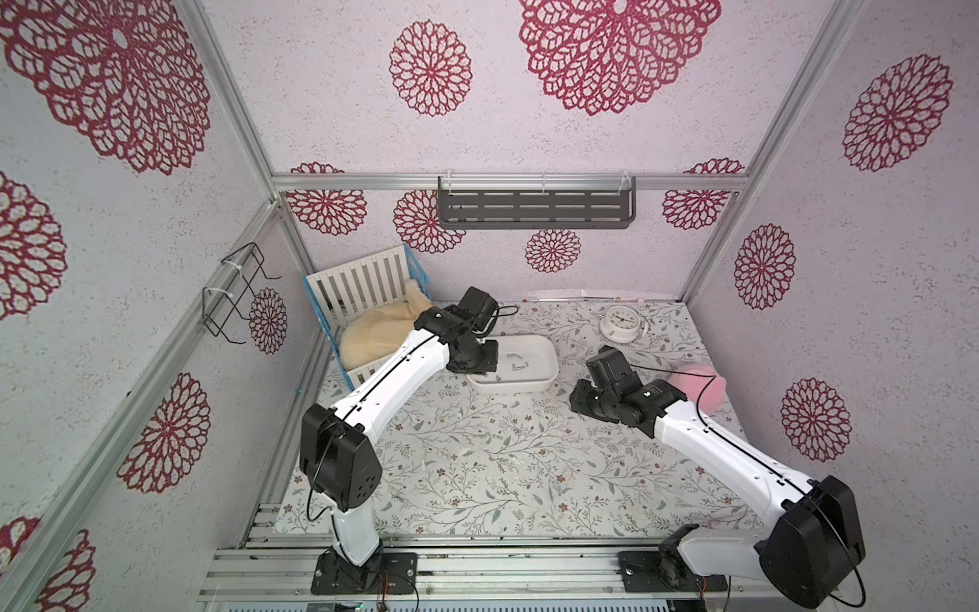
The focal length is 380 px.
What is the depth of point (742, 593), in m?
0.73
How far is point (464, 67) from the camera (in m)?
0.78
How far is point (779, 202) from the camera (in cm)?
87.5
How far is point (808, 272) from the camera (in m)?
0.82
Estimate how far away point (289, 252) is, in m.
1.07
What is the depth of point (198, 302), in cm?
71.9
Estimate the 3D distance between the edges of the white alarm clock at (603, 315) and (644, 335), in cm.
13.6
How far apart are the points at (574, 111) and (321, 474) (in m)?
0.87
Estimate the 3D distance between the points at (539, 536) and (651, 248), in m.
0.86
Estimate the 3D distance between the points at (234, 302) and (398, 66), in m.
0.59
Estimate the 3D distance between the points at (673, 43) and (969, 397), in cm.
76.9
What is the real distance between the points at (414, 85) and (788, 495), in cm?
95.0
